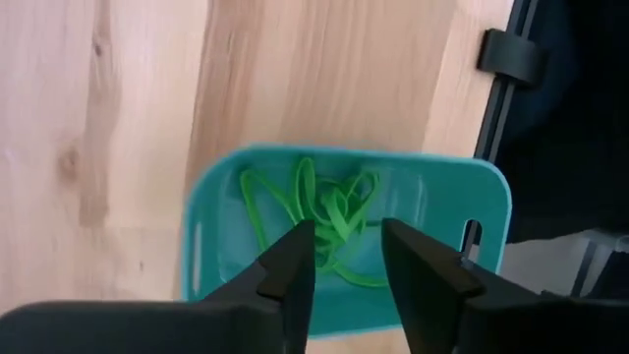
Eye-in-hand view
(1) What is the direct line distance between the point at <337, 189> and the teal basket at <442, 186>, in m? Number only.
Solution: 0.066
(2) Is distance camera to the point at <447, 17> smaller than 0.11 m?
Solution: no
(3) which is nearer, the point at <406, 206> or the point at <337, 189>
Solution: point at <337, 189>
(4) How far is the teal basket at <442, 186> from where the picture was taken, in m? Number only.
Solution: 0.193
(5) Which is the far one, the point at <314, 164> or the point at <279, 292>?
Solution: point at <314, 164>
